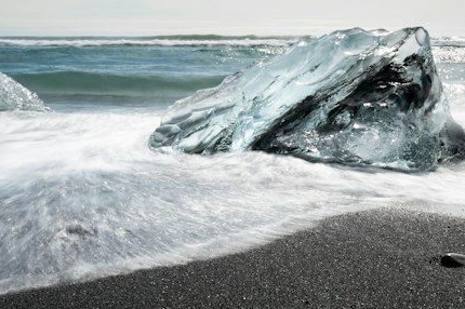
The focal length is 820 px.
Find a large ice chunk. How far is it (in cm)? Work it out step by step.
Position in the image: (328, 105)
Edge pixels: (160, 121), (442, 99)
Size in the image = √((442 - 160)² + (121 - 99)²) = 283 px
Actual size ≈ 150.0 cm
Depth = focal length × actual size / size in the image = 820 × 150.0 / 283 = 434.6 cm
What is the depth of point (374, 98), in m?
4.227
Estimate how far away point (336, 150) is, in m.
4.152
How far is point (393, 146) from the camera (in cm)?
408.7
